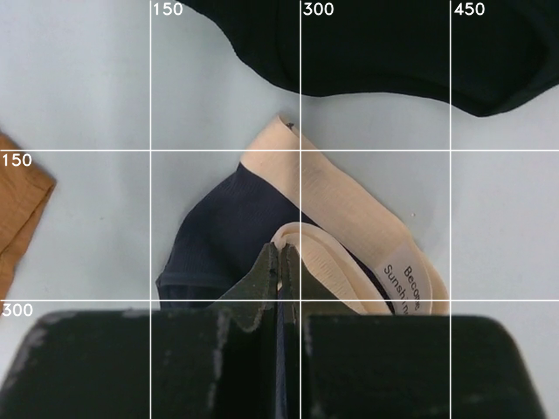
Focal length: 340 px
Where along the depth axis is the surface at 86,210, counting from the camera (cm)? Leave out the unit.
25.2
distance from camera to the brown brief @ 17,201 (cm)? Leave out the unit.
25.8
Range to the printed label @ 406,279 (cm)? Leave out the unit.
19.1
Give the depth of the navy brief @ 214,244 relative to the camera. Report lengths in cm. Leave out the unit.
22.8
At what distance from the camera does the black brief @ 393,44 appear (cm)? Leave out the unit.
16.9
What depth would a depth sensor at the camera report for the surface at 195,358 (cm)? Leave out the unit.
3.3
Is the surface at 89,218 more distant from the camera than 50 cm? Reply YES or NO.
NO
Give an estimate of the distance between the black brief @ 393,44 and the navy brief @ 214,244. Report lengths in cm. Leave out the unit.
15.6
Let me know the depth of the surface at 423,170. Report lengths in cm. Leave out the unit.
19.4
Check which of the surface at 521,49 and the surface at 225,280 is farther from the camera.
surface at 225,280
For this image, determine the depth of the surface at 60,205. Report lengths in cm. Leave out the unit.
25.6
